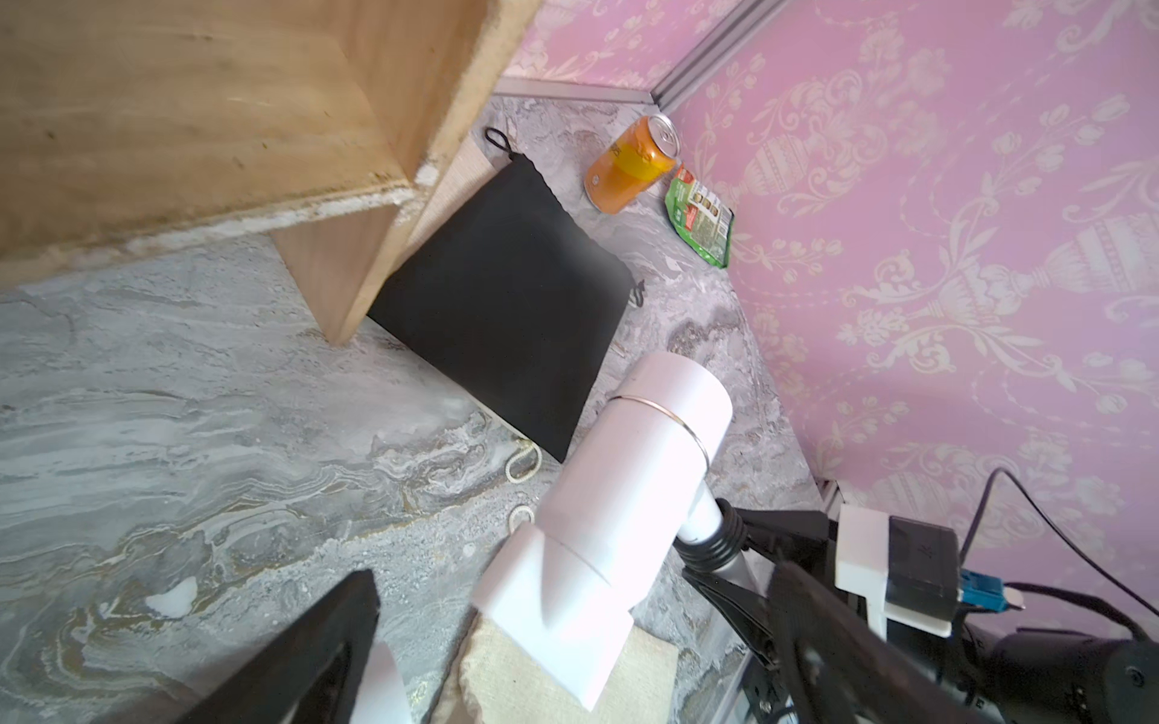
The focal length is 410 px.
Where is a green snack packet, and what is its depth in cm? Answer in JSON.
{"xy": [698, 215], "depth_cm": 64.8}
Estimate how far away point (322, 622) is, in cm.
7.6
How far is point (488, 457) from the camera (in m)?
0.368
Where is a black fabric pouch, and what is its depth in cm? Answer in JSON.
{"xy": [504, 303], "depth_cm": 39.4}
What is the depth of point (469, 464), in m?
0.356
